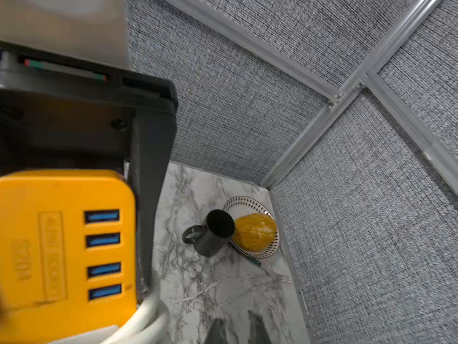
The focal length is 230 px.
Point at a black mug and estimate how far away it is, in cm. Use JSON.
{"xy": [211, 235], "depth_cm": 55.2}
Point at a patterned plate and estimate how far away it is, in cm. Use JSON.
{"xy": [241, 205], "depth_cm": 76.6}
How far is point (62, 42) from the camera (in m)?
0.086
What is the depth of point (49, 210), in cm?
8.0
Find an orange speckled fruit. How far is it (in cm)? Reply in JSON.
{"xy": [254, 235], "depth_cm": 65.8}
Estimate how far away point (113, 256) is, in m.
0.092
